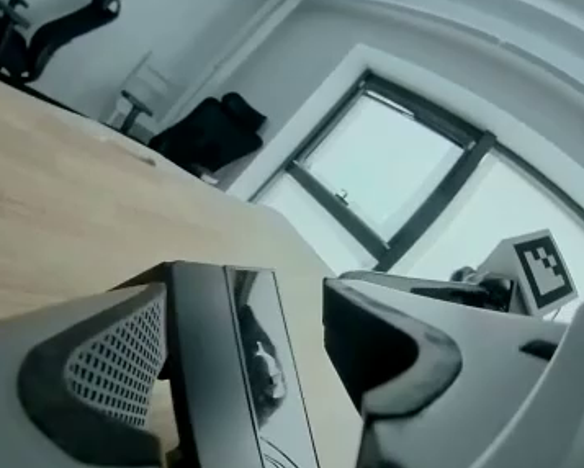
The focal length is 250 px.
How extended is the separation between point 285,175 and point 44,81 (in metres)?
1.86

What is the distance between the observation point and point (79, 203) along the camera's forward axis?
0.20 m

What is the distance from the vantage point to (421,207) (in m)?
1.32

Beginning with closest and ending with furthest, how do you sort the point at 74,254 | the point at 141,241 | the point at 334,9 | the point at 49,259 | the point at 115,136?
the point at 49,259
the point at 74,254
the point at 141,241
the point at 115,136
the point at 334,9

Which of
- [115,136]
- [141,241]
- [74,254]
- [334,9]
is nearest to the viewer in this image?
[74,254]

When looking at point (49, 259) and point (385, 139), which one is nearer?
point (49, 259)

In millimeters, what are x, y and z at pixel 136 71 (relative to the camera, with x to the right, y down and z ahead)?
(-1133, -1170, 1317)

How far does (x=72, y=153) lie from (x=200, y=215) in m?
0.24

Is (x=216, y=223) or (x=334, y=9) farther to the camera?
(x=334, y=9)

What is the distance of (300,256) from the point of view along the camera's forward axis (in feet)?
2.41

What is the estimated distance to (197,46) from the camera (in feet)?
4.91

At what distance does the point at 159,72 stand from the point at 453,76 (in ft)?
6.51

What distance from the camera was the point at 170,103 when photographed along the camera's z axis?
1.67 meters

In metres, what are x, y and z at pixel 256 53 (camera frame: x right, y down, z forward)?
(-0.234, -1.408, 1.590)

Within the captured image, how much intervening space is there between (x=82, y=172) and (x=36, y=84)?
5.896 feet

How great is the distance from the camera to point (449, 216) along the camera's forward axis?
1.30 m

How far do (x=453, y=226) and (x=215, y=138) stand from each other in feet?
4.67

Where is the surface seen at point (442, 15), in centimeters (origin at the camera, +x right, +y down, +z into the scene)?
(80.6, -96.9, 85.1)

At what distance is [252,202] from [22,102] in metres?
1.55

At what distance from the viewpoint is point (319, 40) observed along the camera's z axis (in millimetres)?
1369

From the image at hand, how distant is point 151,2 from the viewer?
39.94 inches

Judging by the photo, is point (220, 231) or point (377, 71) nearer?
point (220, 231)

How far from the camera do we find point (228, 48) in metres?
1.41
